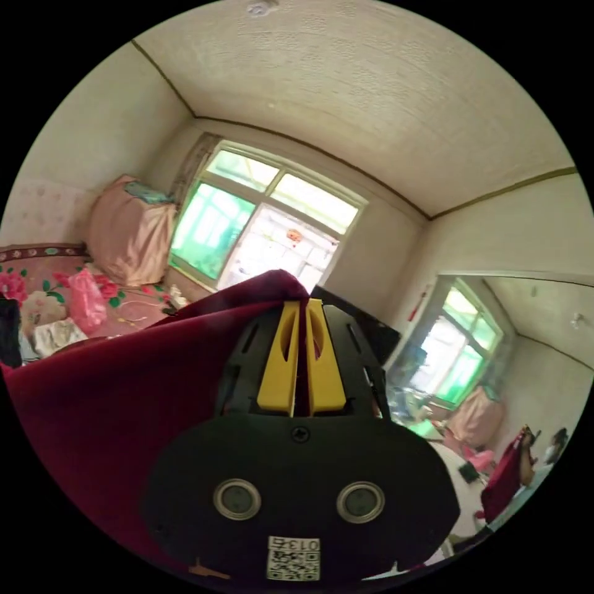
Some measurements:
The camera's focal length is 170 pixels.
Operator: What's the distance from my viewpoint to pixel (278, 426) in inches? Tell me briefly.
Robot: Looks like 1.8 in.
